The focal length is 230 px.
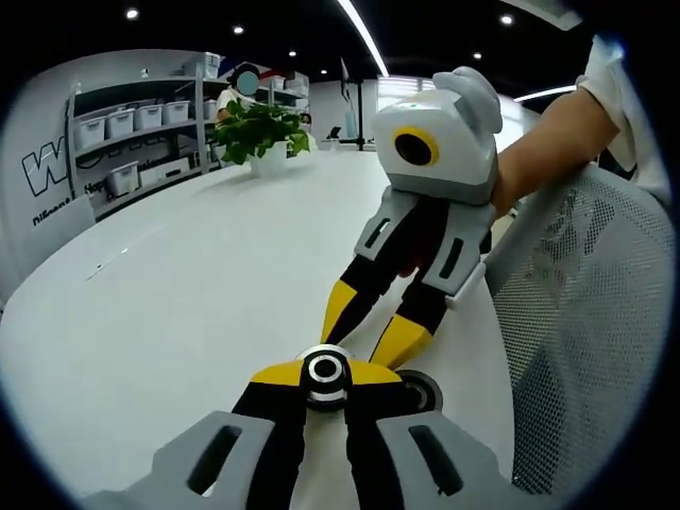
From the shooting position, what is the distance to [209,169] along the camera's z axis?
2145mm

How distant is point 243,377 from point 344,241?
0.707 feet

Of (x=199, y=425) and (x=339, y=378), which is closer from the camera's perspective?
(x=199, y=425)

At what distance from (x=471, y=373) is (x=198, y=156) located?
2977mm

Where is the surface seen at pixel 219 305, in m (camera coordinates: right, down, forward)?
(-0.111, 0.044, 0.192)

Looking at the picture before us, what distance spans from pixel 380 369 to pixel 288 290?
0.139 m

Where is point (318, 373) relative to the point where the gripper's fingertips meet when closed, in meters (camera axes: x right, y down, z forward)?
(-0.014, 0.010, 0.007)

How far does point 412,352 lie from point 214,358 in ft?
0.460

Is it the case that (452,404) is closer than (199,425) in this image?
No

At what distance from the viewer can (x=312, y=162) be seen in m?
1.062

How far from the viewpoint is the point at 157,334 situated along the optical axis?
15.1cm

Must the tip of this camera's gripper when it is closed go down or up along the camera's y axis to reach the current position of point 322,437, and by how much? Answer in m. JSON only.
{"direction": "down", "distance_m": 0.043}

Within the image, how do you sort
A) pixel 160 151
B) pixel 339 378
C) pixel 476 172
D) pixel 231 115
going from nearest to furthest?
pixel 476 172 < pixel 339 378 < pixel 231 115 < pixel 160 151

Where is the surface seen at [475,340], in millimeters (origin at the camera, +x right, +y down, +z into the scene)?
(117, 68, 153)

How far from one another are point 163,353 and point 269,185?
1.874 ft

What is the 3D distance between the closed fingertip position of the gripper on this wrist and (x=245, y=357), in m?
0.077

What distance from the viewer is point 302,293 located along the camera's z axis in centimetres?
21.1

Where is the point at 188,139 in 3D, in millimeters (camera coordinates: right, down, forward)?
(-1811, -1474, 2050)

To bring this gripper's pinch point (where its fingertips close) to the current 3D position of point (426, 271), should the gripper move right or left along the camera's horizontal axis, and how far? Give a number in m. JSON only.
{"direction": "right", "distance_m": 0.050}

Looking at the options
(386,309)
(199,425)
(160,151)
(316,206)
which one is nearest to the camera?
(199,425)

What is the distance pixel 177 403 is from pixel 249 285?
14.0 centimetres

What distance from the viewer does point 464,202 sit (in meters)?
0.123

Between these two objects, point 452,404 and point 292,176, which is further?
point 292,176

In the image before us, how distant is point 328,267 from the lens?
9.81 inches

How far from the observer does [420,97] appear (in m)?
0.096

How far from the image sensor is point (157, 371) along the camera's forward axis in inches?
4.71

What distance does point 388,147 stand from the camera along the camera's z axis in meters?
0.119
